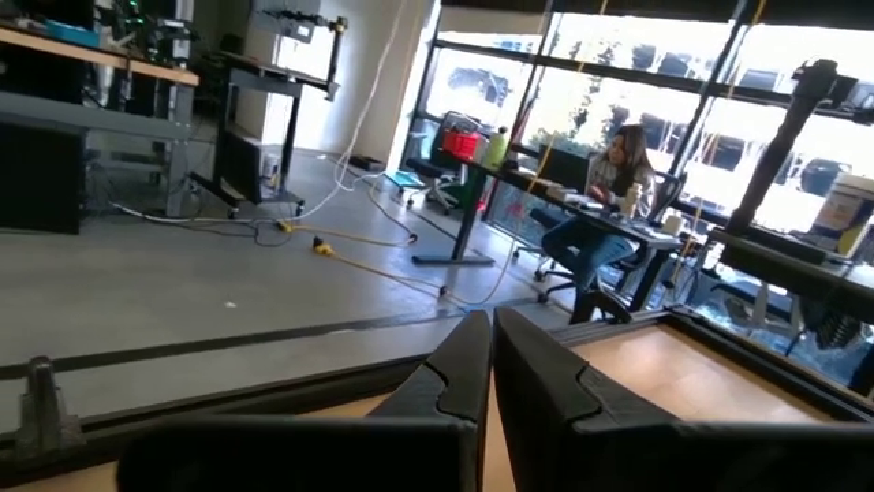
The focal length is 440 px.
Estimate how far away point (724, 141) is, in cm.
291.7
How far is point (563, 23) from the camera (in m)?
3.64
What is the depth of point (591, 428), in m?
0.05
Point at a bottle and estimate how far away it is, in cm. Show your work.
Position in the image: (499, 142)
Edge pixels: (489, 168), (504, 127)
Size in pixels = √((504 - 489)² + (168 - 127)²) = 44 px
Physical size ≈ 24.8 cm
Distance = focal length · physical size / size in pixels = 440 · 24.8 / 44 = 248.0 cm
